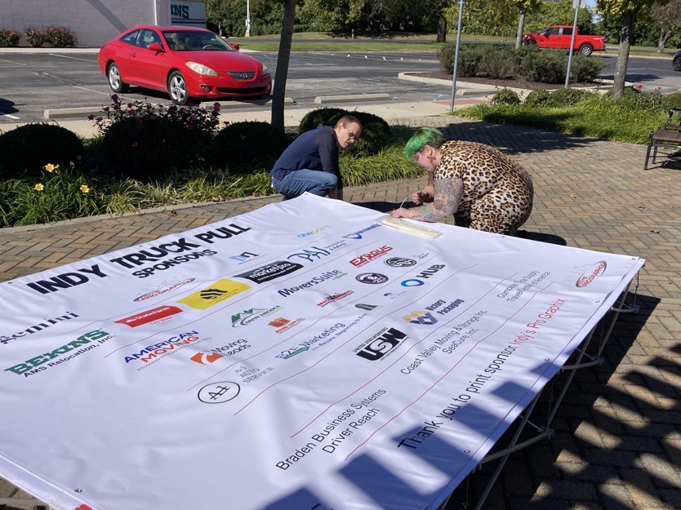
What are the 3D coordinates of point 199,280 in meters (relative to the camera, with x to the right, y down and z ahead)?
(-0.84, 0.15, 3.99)

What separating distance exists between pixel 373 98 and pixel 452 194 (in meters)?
12.2

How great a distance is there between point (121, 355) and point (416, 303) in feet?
5.18

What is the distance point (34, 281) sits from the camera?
3924 mm

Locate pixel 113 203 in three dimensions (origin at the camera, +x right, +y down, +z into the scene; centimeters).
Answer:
(-246, -56, 727)

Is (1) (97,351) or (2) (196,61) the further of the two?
(2) (196,61)

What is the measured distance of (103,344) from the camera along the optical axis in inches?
125

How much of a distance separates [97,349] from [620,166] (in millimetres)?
9491

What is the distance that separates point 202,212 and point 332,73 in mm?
17630

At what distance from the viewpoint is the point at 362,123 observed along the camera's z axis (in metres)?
10.4

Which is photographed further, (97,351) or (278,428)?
(97,351)

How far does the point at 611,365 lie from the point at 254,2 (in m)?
54.6

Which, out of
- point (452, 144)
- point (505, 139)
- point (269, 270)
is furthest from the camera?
point (505, 139)

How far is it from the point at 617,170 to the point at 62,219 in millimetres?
7958

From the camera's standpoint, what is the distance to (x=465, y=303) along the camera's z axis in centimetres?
373

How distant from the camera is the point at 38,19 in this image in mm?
30192

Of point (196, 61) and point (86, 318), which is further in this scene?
point (196, 61)

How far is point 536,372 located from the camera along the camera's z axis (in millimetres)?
3006

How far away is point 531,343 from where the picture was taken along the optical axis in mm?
3285

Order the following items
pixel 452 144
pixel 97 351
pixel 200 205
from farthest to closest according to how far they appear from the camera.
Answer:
1. pixel 200 205
2. pixel 452 144
3. pixel 97 351

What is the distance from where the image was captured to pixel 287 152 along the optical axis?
256 inches

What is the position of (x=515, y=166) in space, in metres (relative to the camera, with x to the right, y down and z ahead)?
(1.44, -0.73, 5.44)

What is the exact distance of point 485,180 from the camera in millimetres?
5188
